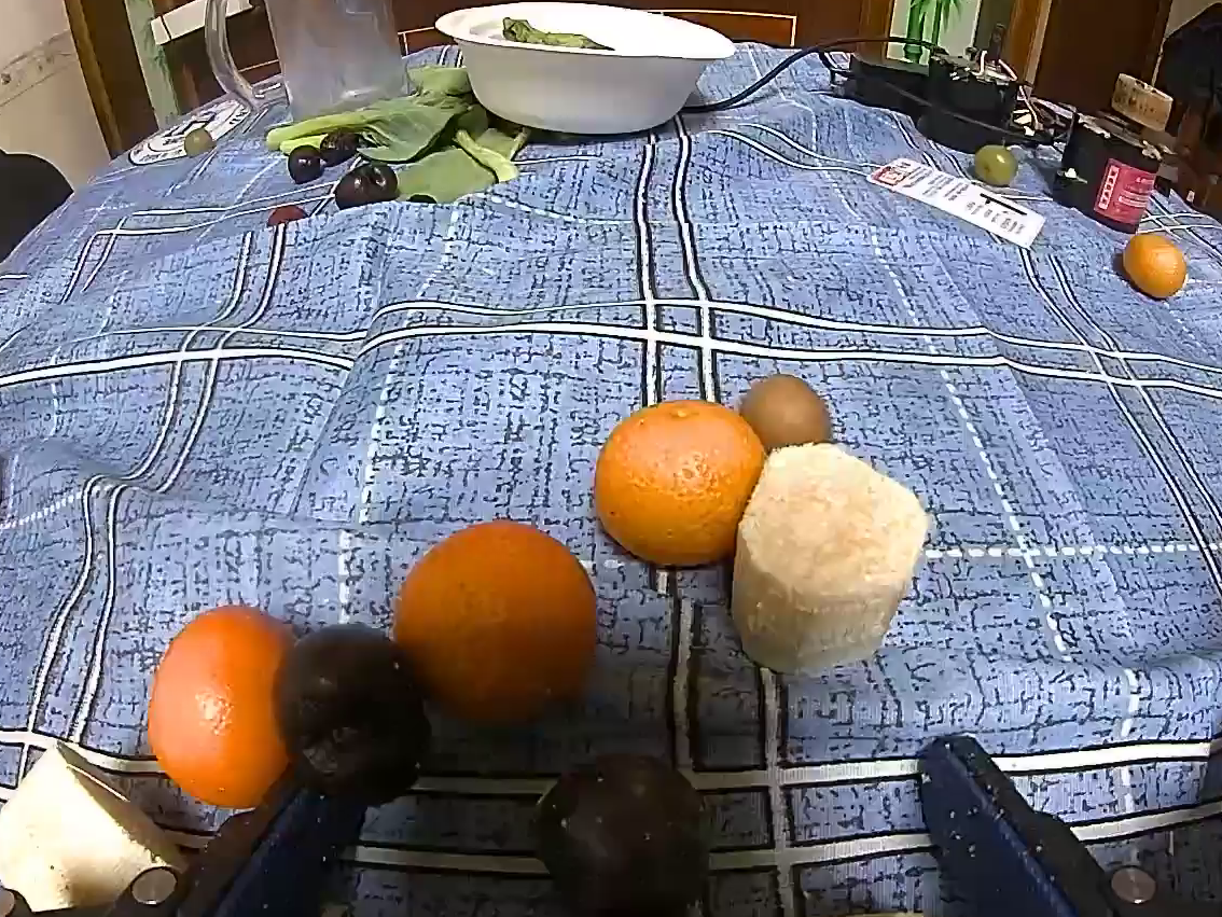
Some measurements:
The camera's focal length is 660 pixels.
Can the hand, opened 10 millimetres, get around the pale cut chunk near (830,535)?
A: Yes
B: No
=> B
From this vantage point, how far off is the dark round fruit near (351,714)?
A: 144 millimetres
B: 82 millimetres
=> B
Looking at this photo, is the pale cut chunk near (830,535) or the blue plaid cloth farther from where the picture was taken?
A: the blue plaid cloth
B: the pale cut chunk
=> A
